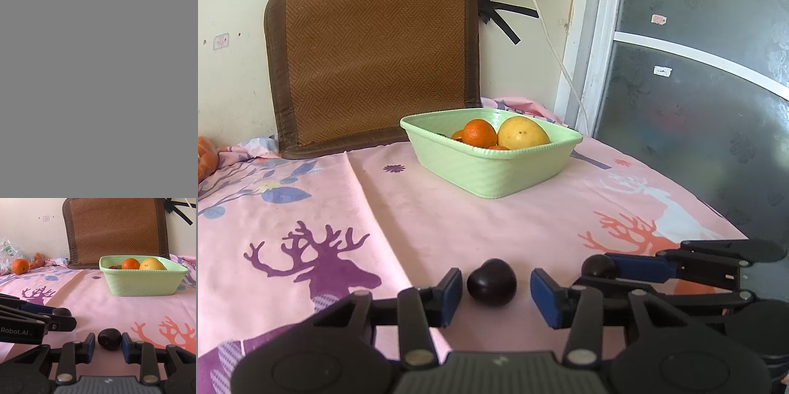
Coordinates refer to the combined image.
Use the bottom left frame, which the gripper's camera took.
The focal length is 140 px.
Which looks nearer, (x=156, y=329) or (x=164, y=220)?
(x=156, y=329)

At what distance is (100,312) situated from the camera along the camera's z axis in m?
0.22

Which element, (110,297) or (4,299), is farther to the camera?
(110,297)

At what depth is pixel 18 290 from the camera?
337mm

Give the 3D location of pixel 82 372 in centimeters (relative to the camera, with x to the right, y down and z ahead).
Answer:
(-1.6, 7.5, 12.7)

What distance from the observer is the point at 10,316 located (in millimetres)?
102

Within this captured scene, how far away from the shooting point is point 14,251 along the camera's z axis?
53.9cm

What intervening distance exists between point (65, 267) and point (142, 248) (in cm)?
30.4

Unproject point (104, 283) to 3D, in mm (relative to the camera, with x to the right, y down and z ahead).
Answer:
(15, -30, 334)

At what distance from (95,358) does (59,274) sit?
340 mm

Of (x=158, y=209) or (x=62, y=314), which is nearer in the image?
(x=62, y=314)

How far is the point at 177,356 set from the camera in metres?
0.07

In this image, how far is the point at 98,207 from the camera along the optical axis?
0.47m

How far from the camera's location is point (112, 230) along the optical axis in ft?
1.64

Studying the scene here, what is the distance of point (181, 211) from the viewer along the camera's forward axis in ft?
1.36

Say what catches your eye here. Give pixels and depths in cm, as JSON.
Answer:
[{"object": "woven brown mat", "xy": [114, 225], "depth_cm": 49.1}, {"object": "green bowl", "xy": [142, 286], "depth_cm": 24.5}, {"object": "loose orange", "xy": [20, 267], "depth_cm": 46.9}]

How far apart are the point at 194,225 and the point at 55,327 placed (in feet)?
1.92

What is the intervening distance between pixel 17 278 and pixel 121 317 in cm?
40.1
